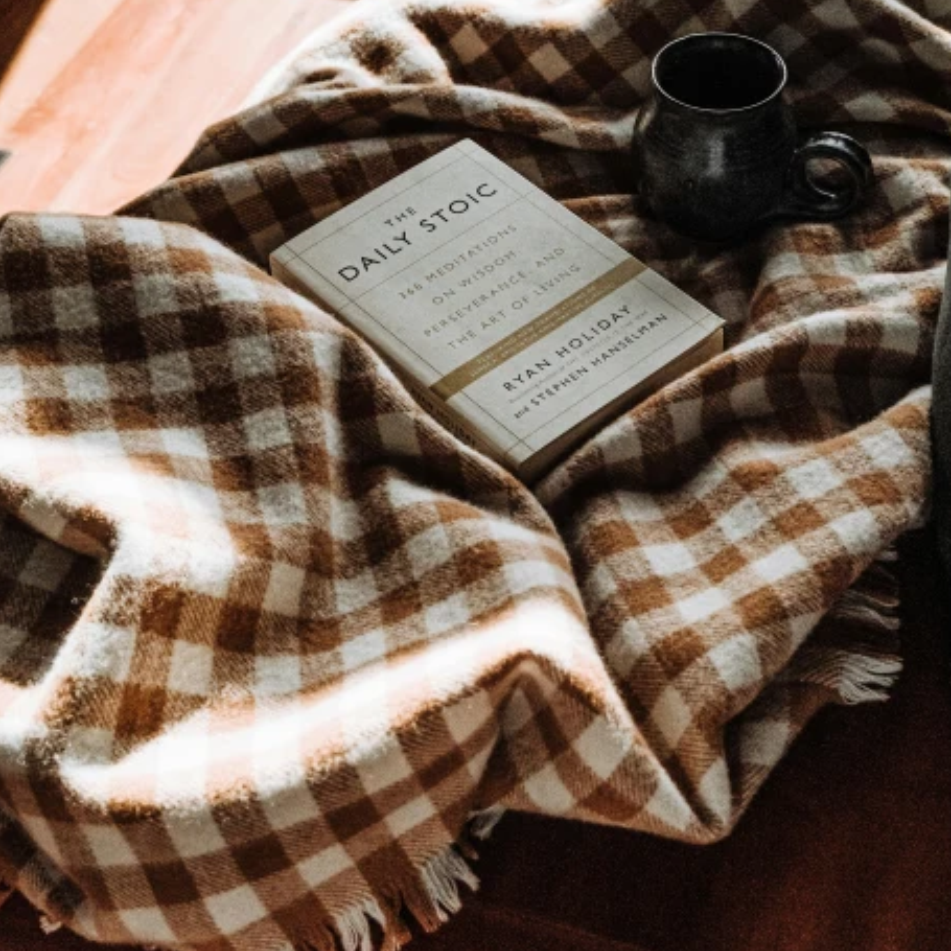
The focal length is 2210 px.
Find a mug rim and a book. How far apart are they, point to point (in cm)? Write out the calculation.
Mug rim: pixel (720, 38), depth ≈ 100.0 cm
Book: pixel (498, 304), depth ≈ 96.3 cm
Gap in the image plane ≈ 15.6 cm
Depth gap = 100.0 − 96.3 = 3.7 cm
Straight-line distance = √(gap in the image plane² + depth gap²) = √(15.6² + 3.7²) = 16.0 cm
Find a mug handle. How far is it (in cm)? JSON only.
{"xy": [818, 193], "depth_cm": 101.3}
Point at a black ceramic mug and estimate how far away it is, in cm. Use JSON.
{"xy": [734, 143], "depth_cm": 97.0}
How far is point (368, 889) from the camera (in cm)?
82.4
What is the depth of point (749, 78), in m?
1.004
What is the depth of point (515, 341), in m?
0.947
